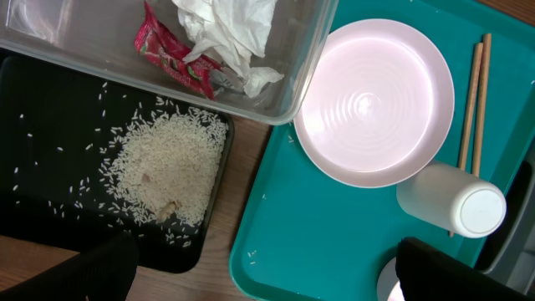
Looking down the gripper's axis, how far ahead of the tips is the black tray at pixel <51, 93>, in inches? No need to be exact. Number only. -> 9
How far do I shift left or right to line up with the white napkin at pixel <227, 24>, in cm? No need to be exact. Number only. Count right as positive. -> -4
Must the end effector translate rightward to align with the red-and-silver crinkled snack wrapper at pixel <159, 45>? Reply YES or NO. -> NO
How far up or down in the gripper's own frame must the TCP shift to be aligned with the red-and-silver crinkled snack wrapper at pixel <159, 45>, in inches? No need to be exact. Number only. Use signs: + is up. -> 2
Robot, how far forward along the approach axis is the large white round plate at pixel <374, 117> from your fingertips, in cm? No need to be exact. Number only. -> 24
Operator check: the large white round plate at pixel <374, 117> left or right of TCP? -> right
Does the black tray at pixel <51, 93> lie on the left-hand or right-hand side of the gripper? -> left
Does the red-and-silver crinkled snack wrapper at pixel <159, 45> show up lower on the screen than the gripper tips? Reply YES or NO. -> NO
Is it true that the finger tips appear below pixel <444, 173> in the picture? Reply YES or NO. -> YES
